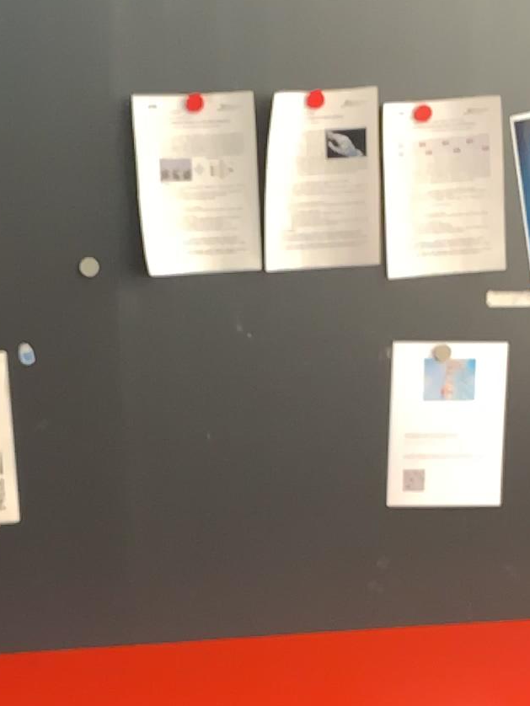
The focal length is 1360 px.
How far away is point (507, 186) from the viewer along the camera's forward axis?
2422 mm

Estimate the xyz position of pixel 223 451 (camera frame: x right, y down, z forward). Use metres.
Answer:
(-0.07, 0.17, 2.39)

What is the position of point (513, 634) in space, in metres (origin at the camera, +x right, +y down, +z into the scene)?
(0.44, 0.50, 2.40)

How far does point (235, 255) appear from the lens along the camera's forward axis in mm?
2353

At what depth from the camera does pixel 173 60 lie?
232cm

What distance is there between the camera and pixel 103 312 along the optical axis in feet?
7.64

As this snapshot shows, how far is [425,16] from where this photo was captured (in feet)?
7.79

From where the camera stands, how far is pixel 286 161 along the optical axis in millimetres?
2344

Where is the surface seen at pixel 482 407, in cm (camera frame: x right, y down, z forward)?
(39, 10, 246)

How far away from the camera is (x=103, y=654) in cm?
231

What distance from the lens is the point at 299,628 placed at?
242cm

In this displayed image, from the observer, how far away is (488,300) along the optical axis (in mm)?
2438
